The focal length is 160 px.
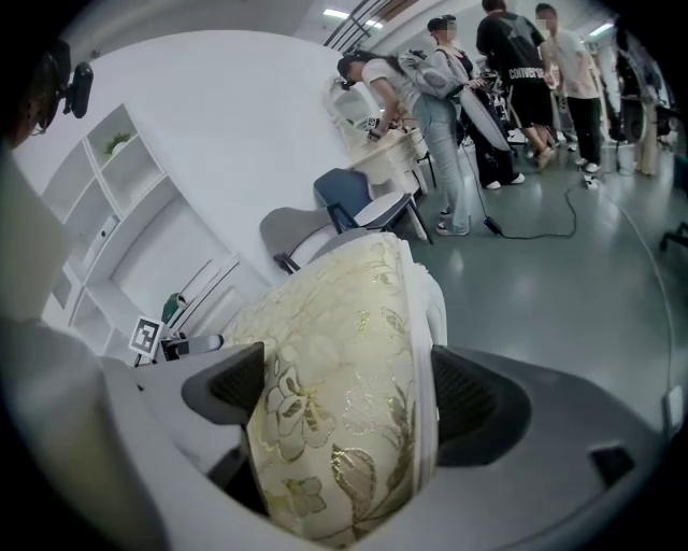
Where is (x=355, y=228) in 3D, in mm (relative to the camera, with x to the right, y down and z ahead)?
(51, -269, 1006)

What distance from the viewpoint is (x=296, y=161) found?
1009 mm

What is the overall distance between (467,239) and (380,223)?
2.233ft

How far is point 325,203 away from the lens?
40.90 inches

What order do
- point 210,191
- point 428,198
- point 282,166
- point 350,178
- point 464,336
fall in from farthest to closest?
point 428,198, point 350,178, point 282,166, point 210,191, point 464,336

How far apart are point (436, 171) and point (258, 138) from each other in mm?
2337

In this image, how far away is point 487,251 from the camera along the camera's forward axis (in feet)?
2.760

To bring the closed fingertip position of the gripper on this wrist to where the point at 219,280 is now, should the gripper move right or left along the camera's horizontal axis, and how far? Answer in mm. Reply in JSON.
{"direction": "left", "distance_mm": 749}

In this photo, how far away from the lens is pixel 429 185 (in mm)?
2027

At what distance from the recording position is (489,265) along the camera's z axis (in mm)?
775

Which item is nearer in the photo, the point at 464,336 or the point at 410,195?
the point at 464,336

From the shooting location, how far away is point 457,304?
0.758 m

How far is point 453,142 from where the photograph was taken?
2.403 ft

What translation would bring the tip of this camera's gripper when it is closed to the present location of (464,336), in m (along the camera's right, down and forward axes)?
(0.554, 0.250, 0.521)

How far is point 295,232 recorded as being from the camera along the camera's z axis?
3.401ft

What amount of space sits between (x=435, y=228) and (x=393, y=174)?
1.988 feet

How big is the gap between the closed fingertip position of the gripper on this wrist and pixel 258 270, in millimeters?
1038

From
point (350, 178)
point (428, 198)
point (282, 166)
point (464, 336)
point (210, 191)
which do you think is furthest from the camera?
point (428, 198)

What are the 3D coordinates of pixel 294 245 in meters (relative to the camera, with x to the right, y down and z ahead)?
(-0.354, -0.168, 1.040)

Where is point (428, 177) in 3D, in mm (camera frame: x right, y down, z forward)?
(1287, -1495, 2209)

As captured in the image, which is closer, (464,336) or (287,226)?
(464,336)

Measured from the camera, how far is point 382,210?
1.002m

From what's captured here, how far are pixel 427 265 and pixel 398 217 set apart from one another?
0.840m

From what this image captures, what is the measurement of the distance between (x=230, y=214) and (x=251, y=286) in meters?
0.463

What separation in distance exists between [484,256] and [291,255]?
1.248m

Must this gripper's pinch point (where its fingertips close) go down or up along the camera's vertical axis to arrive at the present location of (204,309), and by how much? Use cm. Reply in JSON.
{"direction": "down", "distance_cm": 17.5}

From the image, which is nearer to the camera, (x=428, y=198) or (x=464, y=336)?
(x=464, y=336)
